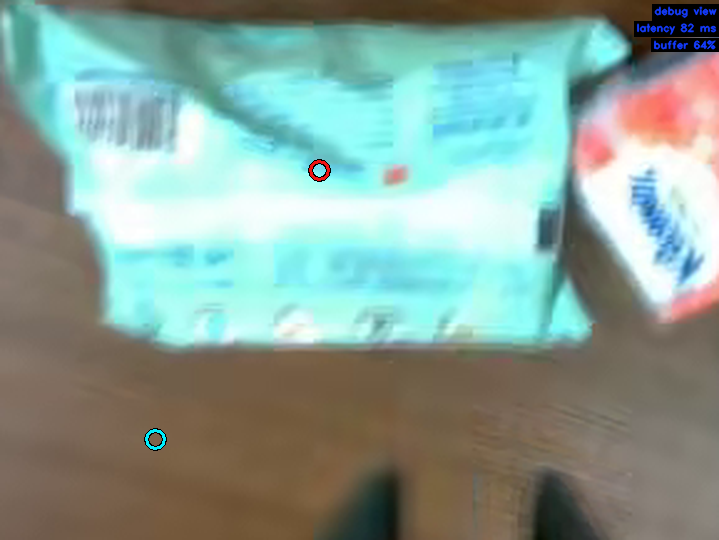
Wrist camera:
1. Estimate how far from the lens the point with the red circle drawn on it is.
6.4 inches
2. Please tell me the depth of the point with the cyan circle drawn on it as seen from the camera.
9.8 inches
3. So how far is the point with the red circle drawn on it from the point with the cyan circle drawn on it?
4.8 inches
